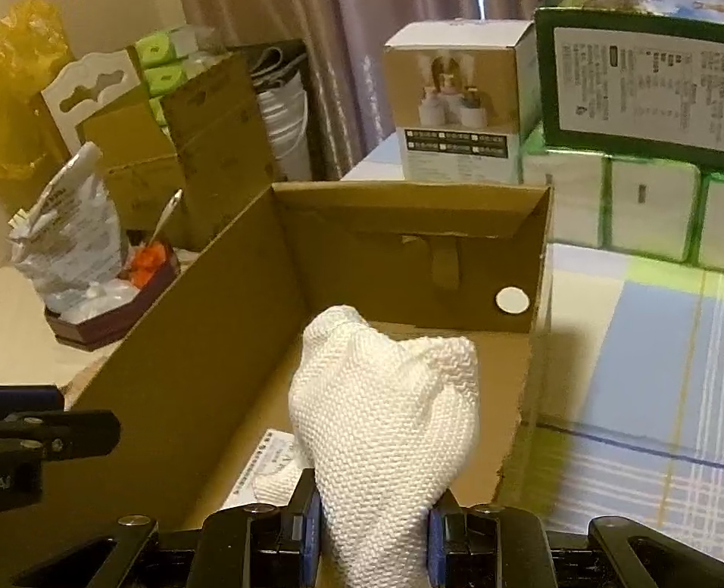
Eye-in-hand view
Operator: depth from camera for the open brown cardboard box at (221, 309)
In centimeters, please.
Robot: roughly 38.3 centimeters
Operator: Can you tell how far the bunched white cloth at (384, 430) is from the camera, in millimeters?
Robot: roughly 119 millimeters
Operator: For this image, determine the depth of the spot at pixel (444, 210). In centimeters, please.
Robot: roughly 38.8 centimeters
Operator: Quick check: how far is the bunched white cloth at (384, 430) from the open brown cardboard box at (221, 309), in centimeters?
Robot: roughly 28.4 centimeters
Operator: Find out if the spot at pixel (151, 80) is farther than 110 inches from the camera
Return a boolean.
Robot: false
